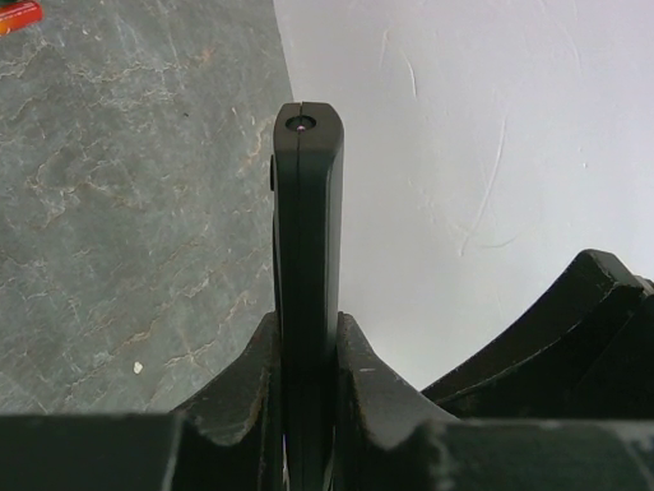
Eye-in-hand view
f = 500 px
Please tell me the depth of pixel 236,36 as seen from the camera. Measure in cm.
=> Pixel 236,36 sits 52.8cm from the camera.
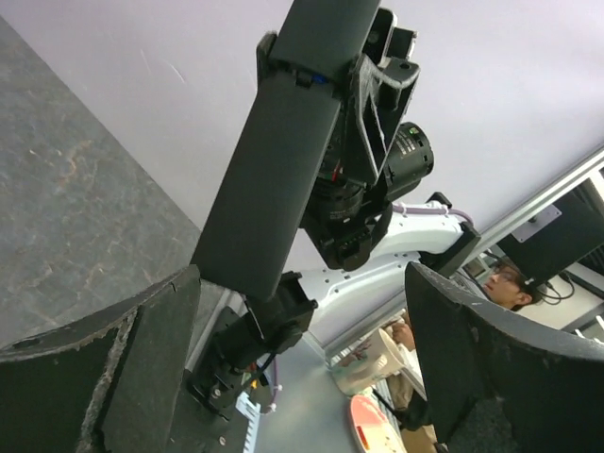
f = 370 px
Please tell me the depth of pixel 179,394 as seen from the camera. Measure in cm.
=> Pixel 179,394 sits 40.9cm from the camera.
